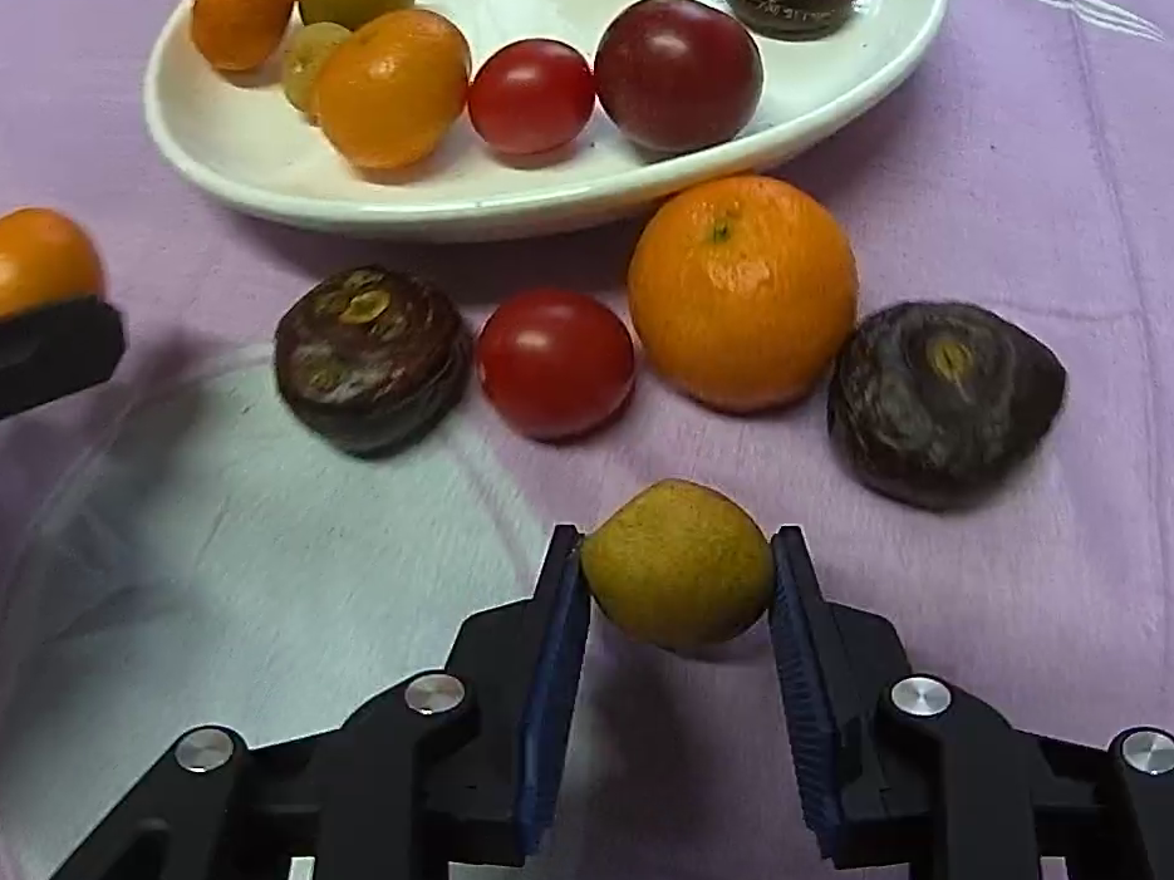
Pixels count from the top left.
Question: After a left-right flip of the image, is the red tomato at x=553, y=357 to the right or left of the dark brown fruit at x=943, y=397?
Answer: right

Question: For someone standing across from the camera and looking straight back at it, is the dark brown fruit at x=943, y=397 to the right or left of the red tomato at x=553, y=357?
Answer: left

